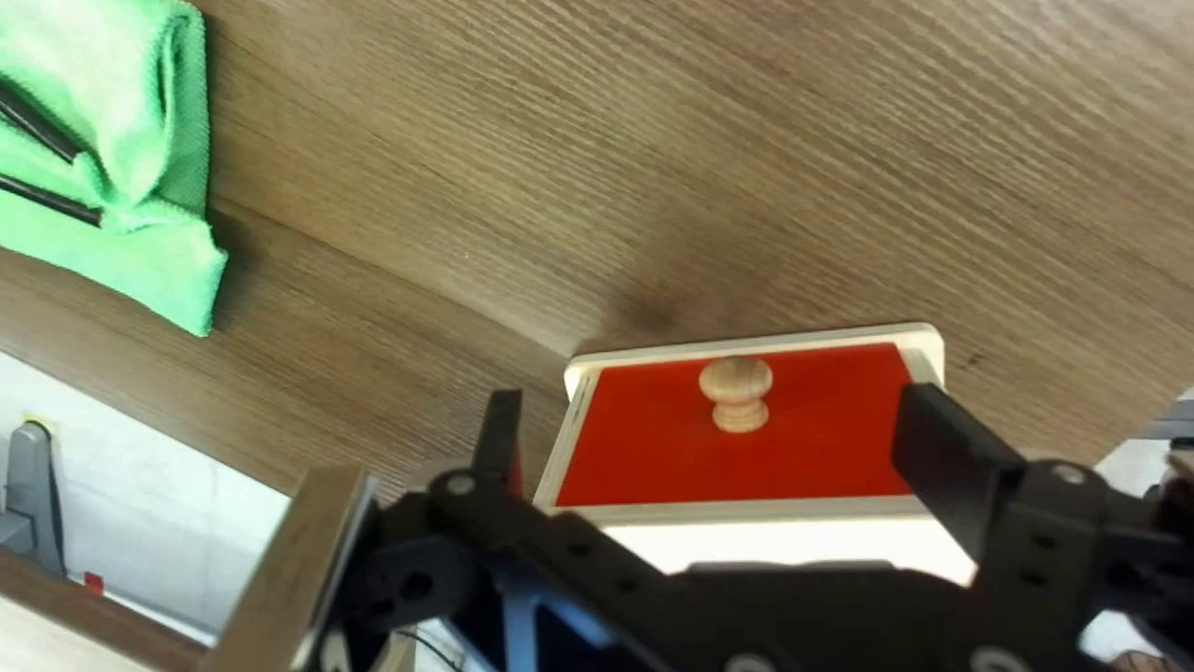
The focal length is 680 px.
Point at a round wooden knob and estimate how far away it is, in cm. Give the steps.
Position in the image: (735, 376)
Edges: (735, 357), (735, 432)
Span in the image = 432 - 357 = 75 px
Actual span ≈ 2.5 cm
Depth = focal length * actual span / span in the image = 680 * 2.5 / 75 = 22.7 cm
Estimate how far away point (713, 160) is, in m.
0.255
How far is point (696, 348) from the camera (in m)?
0.282
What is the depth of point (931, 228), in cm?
25.0
